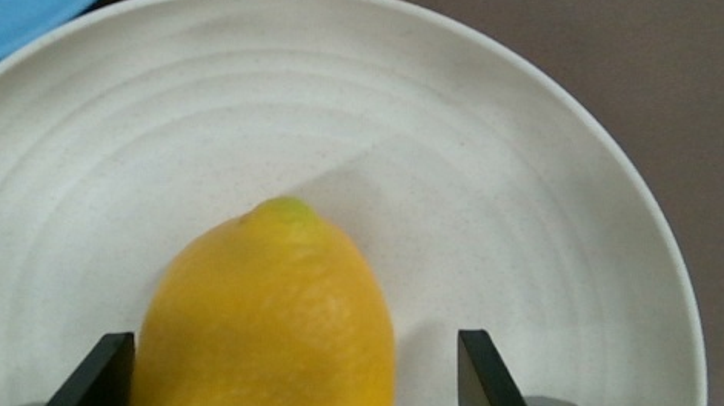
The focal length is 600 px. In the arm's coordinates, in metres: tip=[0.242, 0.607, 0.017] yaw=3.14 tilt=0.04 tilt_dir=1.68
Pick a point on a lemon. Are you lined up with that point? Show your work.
Lemon: pixel (262, 391)
Where the gripper would land: (296, 345)
Error right in the image ≈ -0.006 m
Error up in the image ≈ 0.010 m, ignoring height (the point only appears below the landing spot because of the viewpoint)
Image right, in the arm's axes = (cos(yaw), sin(yaw)) = (cos(3.14), sin(3.14)) = (-1.000, 0.002)
Image up, in the arm's axes = (-sin(yaw), cos(yaw)) = (-0.002, -1.000)
Move = error right × image right + error up × image up = -0.006 × (-1.000, 0.002) + 0.010 × (-0.002, -1.000) = (0.006, -0.010) m
New position = tip + move = (0.242, 0.607) + (0.006, -0.010) = (0.248, 0.597) m
Distance to move = √(0.006² + (-0.010)²) = 0.012 m
Lined up (within 0.02 m)? 0.012 < 0.02, so yes
